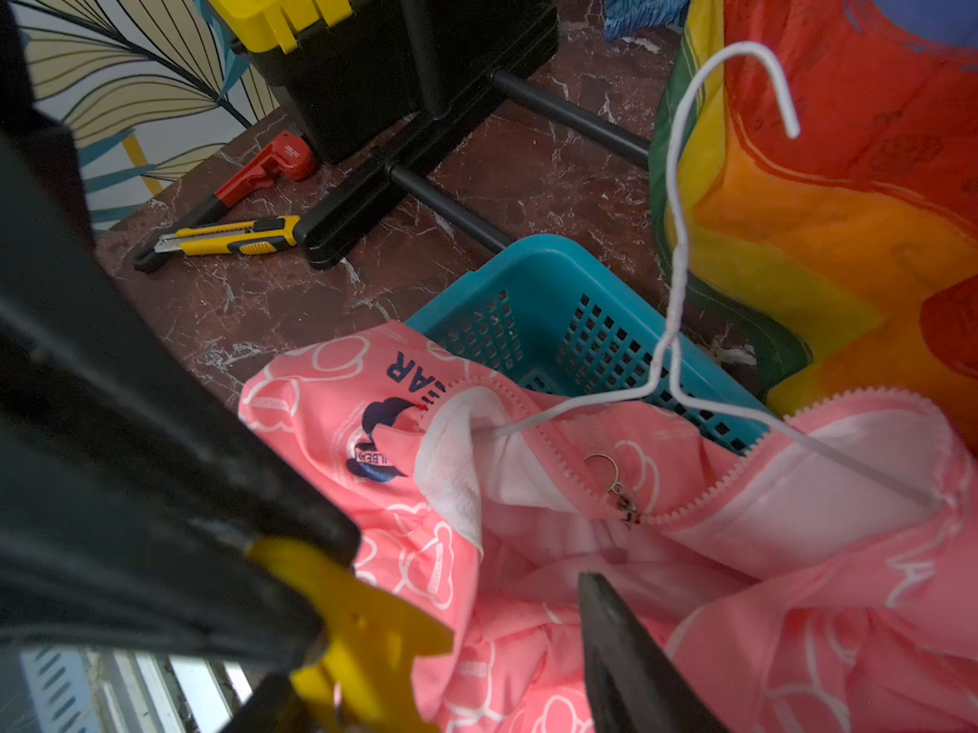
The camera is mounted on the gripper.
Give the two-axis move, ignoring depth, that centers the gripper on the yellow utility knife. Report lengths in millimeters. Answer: Left: 232 millimeters, then up: 5 millimeters.
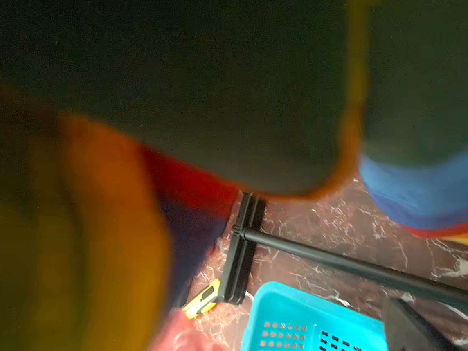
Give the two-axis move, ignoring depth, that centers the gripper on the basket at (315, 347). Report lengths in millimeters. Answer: Right: 98 millimeters, then down: 313 millimeters.
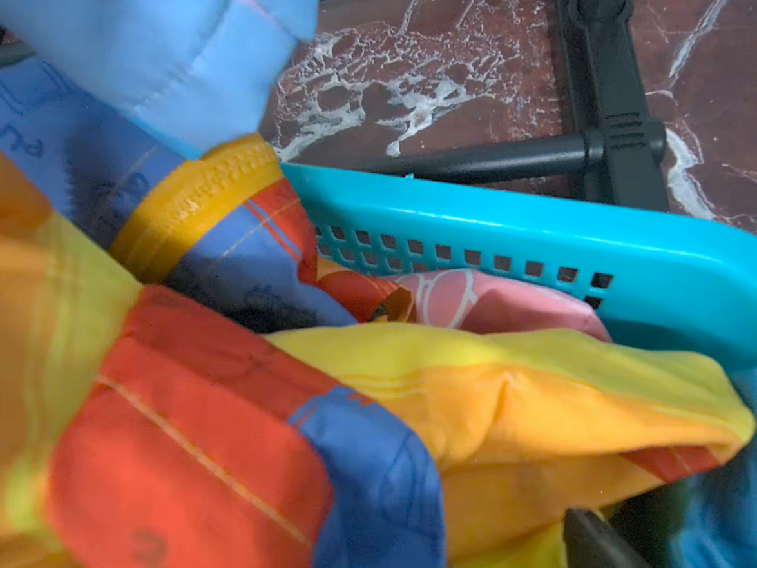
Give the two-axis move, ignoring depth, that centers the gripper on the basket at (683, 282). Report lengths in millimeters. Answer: Right: 87 millimeters, then up: 32 millimeters.
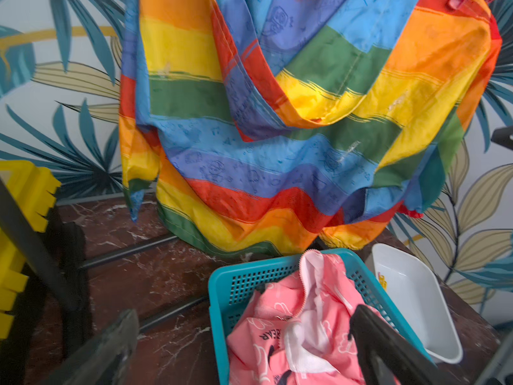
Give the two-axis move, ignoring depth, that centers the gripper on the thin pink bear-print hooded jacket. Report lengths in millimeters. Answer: Right: 56 millimeters, then down: 197 millimeters.
